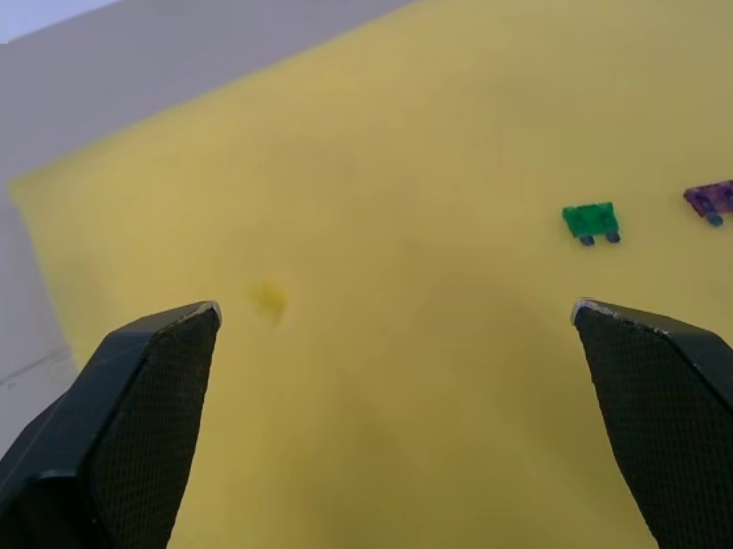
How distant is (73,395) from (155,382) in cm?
1.0

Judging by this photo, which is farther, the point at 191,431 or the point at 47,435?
the point at 191,431

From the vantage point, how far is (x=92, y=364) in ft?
0.217

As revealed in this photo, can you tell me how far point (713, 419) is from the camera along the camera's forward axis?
0.216 ft

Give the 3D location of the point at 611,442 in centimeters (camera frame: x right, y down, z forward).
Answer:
(4.1, 2.8, 8.8)

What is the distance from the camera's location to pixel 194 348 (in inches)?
3.37

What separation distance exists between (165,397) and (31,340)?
0.184 m

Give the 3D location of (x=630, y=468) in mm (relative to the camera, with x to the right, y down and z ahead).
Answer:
(41, 30, 81)

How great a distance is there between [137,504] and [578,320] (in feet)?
0.267

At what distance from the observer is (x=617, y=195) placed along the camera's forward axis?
207 millimetres

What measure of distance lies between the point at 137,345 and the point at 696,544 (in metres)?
0.078

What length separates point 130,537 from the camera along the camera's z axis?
62 millimetres

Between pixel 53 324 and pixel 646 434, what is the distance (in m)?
0.222

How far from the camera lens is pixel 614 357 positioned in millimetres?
89

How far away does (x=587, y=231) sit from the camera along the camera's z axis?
195 millimetres

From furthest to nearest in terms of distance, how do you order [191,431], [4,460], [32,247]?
[32,247], [191,431], [4,460]

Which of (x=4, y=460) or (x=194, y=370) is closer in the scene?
(x=4, y=460)

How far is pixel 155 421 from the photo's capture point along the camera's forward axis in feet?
0.225

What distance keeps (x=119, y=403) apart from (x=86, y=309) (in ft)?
0.576

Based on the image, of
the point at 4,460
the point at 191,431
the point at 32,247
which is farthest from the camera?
the point at 32,247

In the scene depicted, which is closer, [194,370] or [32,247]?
[194,370]

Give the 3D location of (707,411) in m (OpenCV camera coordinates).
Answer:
(0.043, 0.017, 0.067)

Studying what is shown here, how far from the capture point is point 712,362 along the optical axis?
70 mm
